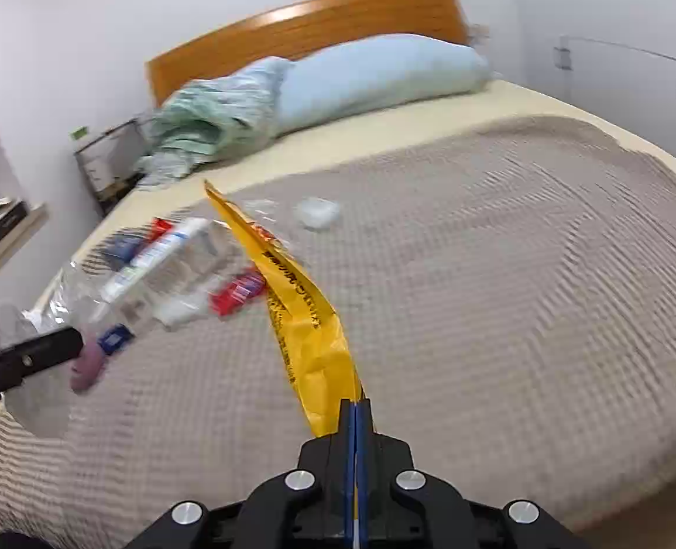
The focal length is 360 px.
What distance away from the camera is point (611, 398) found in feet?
0.75

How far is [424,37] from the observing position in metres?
1.26

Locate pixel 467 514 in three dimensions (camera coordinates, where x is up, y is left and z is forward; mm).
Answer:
(-50, -27, 60)

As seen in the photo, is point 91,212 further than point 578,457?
Yes

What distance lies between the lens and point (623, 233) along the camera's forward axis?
0.40m

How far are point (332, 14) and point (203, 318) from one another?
1.85m

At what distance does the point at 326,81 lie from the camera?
1214 mm

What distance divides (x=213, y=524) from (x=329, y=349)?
0.279 ft

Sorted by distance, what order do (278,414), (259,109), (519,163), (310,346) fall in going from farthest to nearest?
1. (259,109)
2. (519,163)
3. (278,414)
4. (310,346)

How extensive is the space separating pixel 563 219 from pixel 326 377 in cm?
48.0

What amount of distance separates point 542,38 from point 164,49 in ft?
7.02

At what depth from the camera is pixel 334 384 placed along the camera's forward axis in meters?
0.13

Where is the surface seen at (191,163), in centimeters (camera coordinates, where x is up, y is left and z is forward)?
(39.7, 50.7, 113.9)

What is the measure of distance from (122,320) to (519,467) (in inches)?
19.64

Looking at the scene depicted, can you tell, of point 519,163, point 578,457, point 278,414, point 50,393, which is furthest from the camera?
point 519,163

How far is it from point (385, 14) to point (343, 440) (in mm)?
2109

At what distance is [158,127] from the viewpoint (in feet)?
3.68

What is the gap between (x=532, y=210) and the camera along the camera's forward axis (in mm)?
487

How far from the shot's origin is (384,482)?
7.9cm

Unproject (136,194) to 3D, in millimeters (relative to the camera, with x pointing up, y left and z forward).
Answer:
(347, 817, 1277)

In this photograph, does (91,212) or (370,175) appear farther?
(91,212)

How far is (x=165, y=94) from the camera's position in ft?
5.59

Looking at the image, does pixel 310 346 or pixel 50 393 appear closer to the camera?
pixel 310 346
